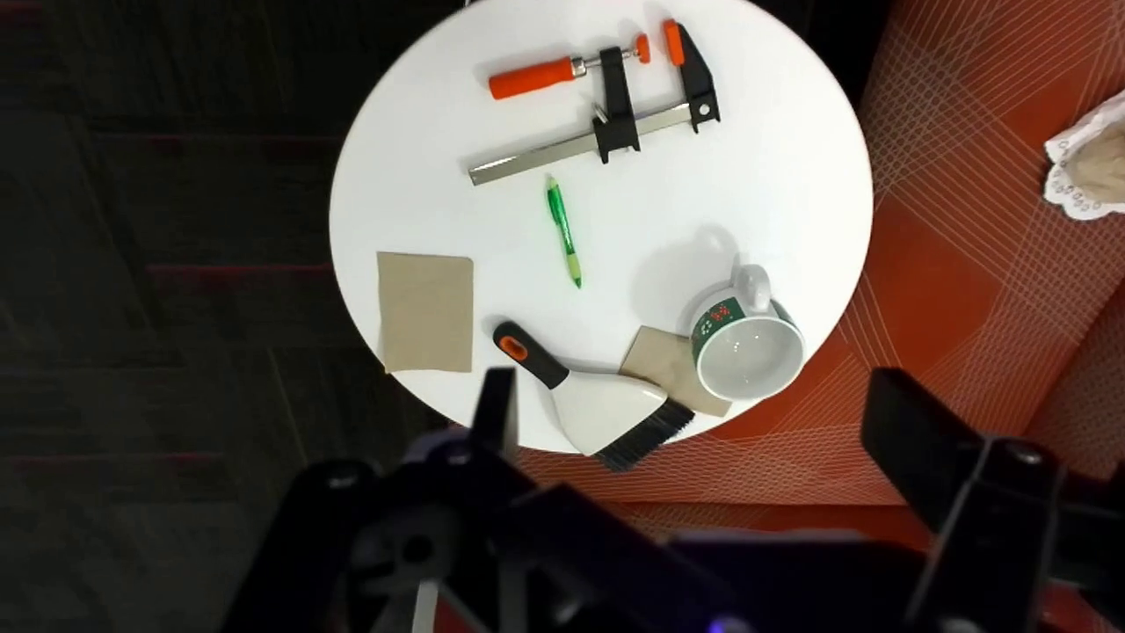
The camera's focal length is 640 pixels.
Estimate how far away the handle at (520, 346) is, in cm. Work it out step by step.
Real size ≈ 10.2 cm
Opposite edges: (497, 326), (560, 382)
Apparent size = √((560 − 497)² + (382 − 326)²) = 84 px
Distance from the camera = focal length × real size ÷ apparent size = 640 × 10.2 ÷ 84 = 77.7 cm
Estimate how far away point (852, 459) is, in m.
1.33
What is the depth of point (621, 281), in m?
0.74
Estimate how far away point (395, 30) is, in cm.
124.0
